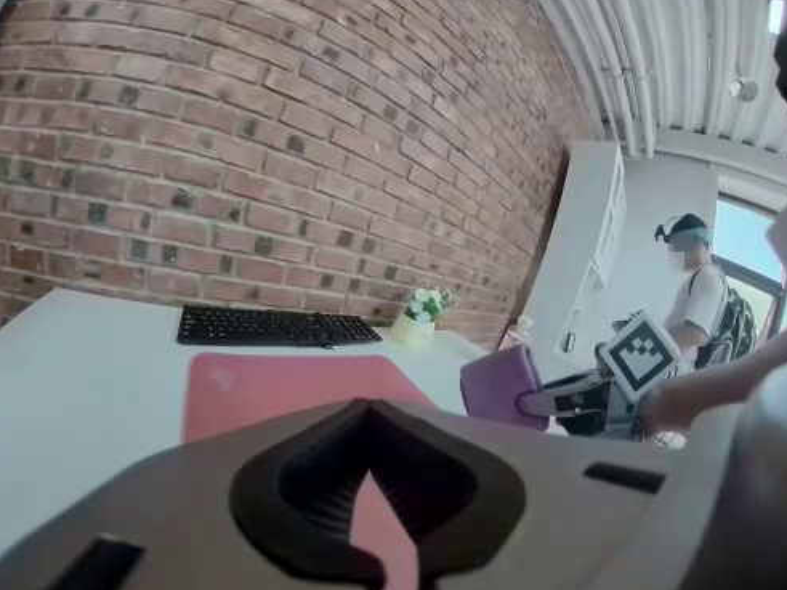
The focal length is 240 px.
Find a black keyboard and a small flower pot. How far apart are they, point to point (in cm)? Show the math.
Black keyboard: pixel (204, 324), depth ≈ 39.4 cm
Small flower pot: pixel (414, 335), depth ≈ 64.7 cm
Offset in the image plane ≈ 43.5 cm
Depth offset = 64.7 − 39.4 = 25.3 cm
Total distance = √(offset in the image plane² + depth offset²) = √(43.5² + 25.3²) = 50.3 cm
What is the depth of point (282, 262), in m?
0.550
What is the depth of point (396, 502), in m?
0.076
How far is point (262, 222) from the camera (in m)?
0.497
